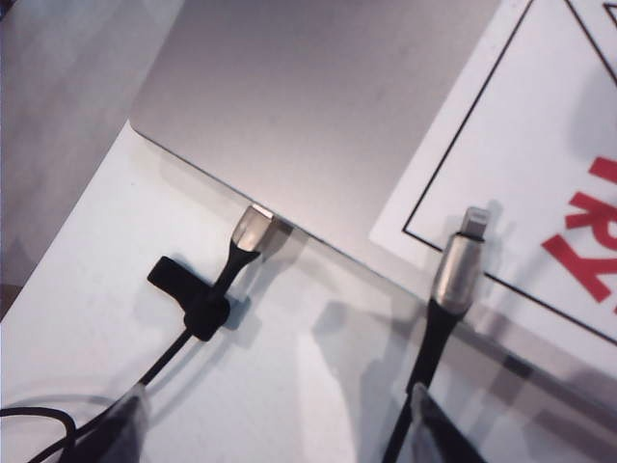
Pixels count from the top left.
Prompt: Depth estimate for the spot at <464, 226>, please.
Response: Approx. 11.1 centimetres

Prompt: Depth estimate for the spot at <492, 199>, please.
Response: Approx. 11.7 centimetres

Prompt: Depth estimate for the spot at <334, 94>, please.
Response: Approx. 14.7 centimetres

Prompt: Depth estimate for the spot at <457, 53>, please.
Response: Approx. 12.9 centimetres

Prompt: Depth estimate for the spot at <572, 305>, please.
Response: Approx. 10.4 centimetres

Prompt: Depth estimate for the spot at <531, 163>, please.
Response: Approx. 11.4 centimetres

